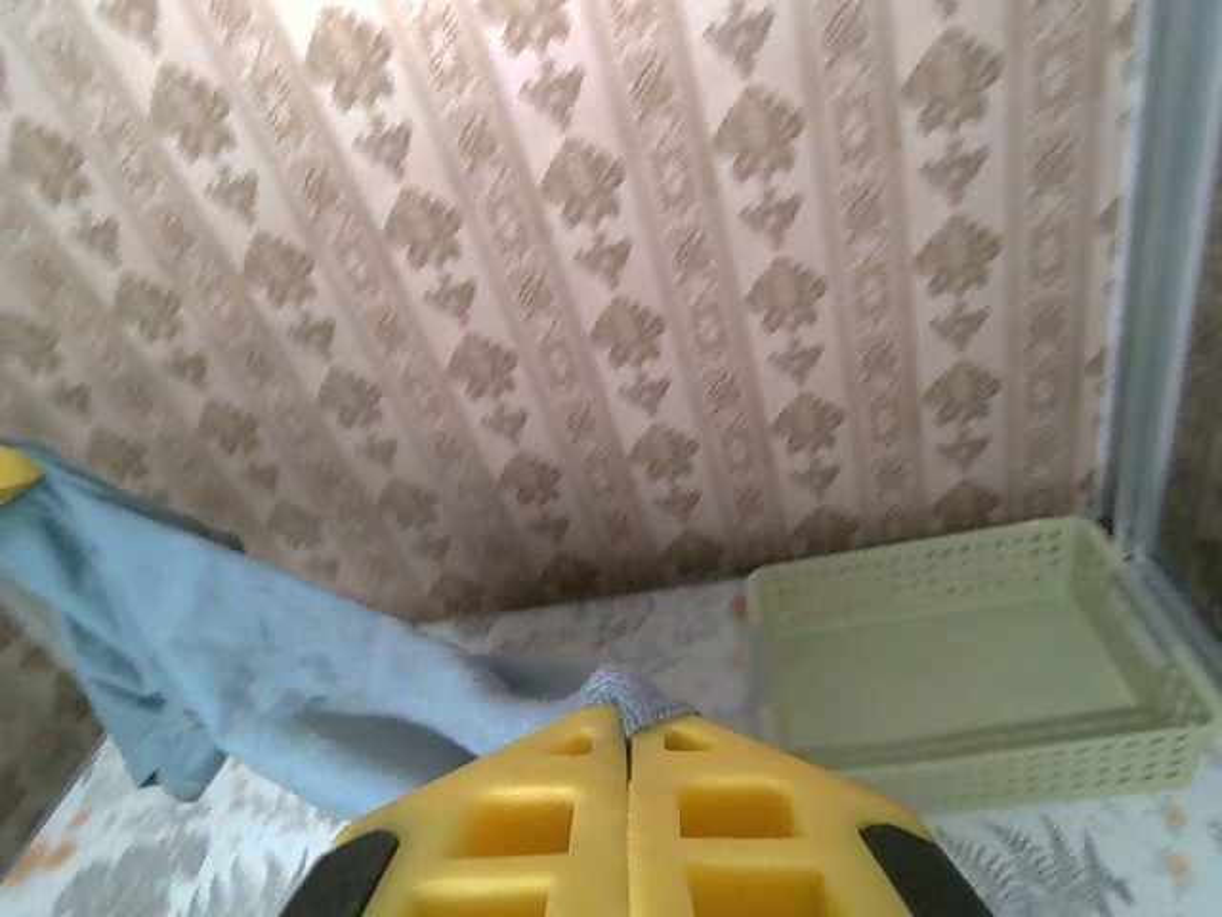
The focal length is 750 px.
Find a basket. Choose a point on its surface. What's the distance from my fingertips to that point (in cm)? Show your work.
Where the fingertips would meet: pixel (626, 742), depth ≈ 9.3 cm
Basket: pixel (978, 669), depth ≈ 62.6 cm
Ahead = object depth - fingertip depth = 62.6 - 9.3 = 53.3 cm
Right of the fingertips ≈ 30.5 cm
Down from the fingertips ≈ 14.3 cm
Distance = √(ahead² + right² + down²) = √(53.3² + 30.5² + 14.3²) = 63.1 cm
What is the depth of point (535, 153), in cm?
58.4
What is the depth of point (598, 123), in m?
0.568
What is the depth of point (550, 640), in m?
0.798
